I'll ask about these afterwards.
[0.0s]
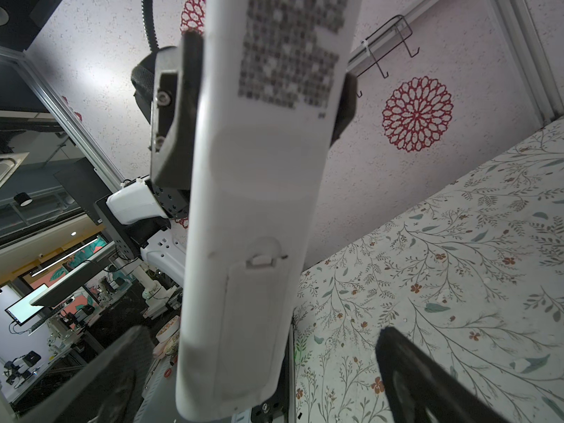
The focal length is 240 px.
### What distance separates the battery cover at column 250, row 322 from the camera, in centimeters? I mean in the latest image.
Approx. 9.0 centimeters

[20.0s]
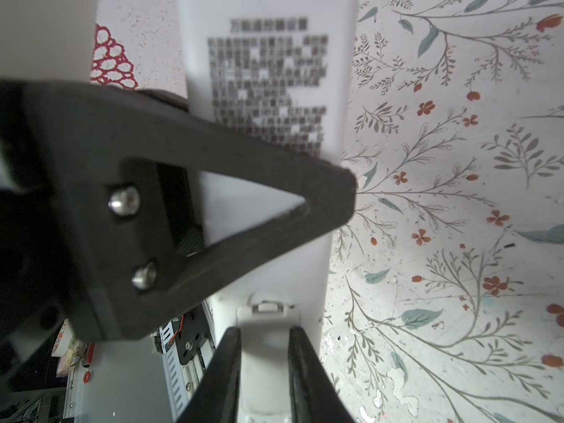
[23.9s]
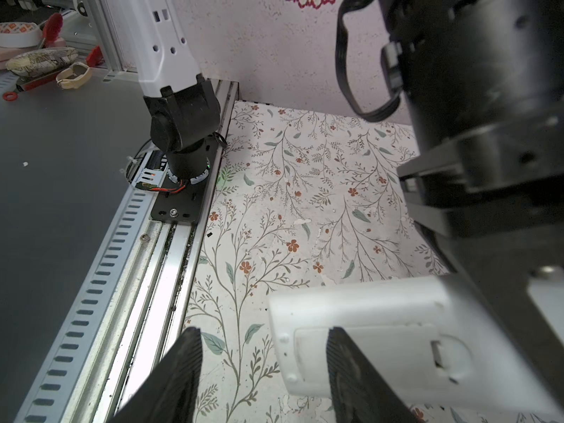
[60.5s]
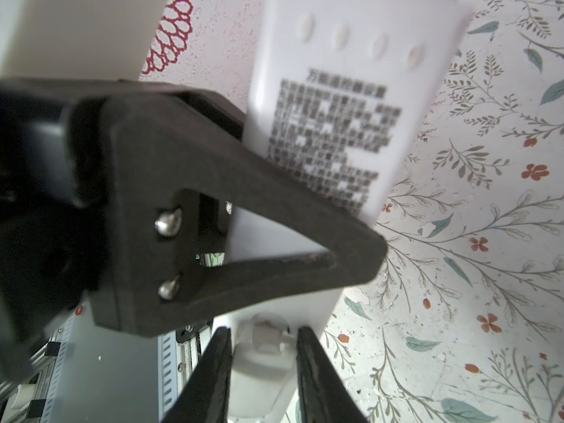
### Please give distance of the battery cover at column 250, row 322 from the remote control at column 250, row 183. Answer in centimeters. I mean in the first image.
Approx. 5.0 centimeters

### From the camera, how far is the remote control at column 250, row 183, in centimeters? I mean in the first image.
Approx. 7.5 centimeters

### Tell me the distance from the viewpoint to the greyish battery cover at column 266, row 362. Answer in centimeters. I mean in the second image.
Approx. 10.0 centimeters

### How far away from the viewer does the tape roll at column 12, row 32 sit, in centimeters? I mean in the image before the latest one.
Approx. 48.7 centimeters

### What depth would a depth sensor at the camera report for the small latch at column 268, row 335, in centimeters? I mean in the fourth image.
Approx. 9.3 centimeters

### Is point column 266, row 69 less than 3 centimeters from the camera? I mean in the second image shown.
No

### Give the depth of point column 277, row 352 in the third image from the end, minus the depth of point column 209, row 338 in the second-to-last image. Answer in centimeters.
-17.1 centimeters

